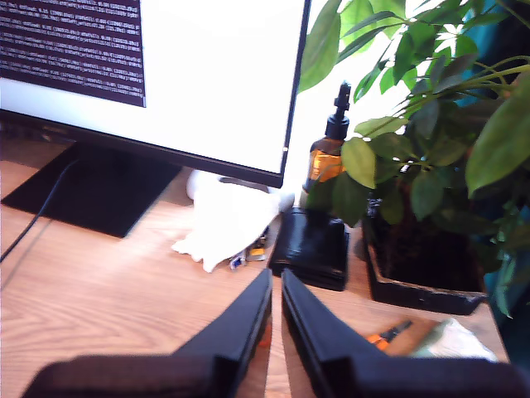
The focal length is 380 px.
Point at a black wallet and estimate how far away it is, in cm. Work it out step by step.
Position in the image: (311, 242)
Edge pixels: (277, 238), (346, 256)
Apparent span = sqrt((346 - 277)^2 + (256 - 238)^2) = 71 px
Real span: about 8.8 cm
Depth = focal length * real span / apparent span = 380 * 8.8 / 71 = 47.1 cm
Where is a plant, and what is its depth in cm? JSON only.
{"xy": [457, 157], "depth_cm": 31.8}
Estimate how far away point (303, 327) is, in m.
0.089
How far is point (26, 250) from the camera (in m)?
0.453
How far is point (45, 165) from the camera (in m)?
0.575
